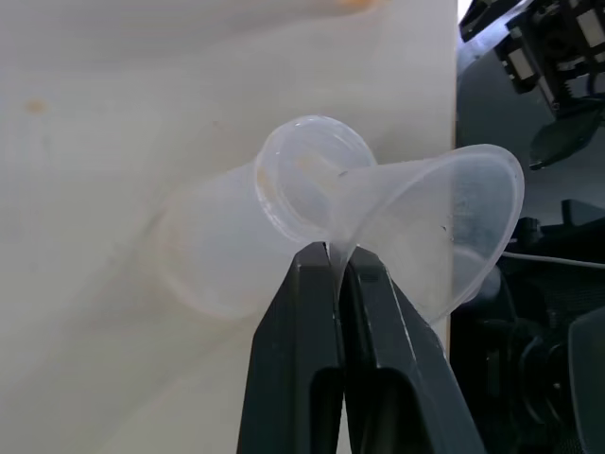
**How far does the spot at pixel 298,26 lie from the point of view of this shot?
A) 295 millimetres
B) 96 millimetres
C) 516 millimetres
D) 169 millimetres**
A) 295 millimetres

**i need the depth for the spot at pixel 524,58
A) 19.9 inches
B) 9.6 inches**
B) 9.6 inches

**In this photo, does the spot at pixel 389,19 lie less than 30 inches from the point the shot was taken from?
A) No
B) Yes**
B) Yes

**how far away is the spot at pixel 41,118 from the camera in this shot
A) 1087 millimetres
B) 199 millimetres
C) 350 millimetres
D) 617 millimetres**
B) 199 millimetres

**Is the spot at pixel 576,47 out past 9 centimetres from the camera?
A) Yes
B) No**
A) Yes

